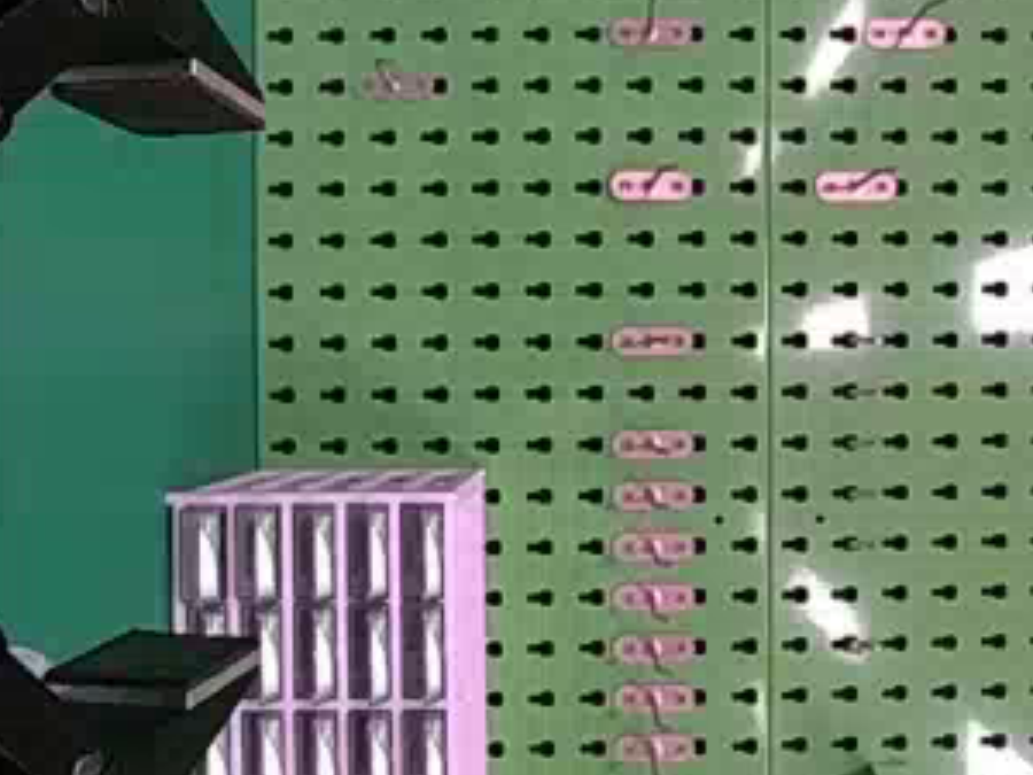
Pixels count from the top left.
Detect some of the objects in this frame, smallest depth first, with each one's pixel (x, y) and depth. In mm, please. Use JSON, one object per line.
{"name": "pink pegboard hook", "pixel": [387, 80], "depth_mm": 717}
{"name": "pink pegboard hook", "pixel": [655, 184], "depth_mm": 719}
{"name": "pink pegboard hook", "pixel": [628, 32], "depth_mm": 721}
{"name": "pink pegboard hook", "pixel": [862, 187], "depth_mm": 724}
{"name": "pink pegboard hook", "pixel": [883, 32], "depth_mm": 724}
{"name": "pink pegboard hook", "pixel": [631, 342], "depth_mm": 726}
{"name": "pink pegboard hook", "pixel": [631, 497], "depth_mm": 727}
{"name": "pink pegboard hook", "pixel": [635, 446], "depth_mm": 727}
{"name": "pink pegboard hook", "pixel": [666, 549], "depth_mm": 728}
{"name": "pink pegboard hook", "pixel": [662, 601], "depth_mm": 728}
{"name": "pink pegboard hook", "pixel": [635, 649], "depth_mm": 730}
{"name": "pink pegboard hook", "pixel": [659, 700], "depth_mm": 730}

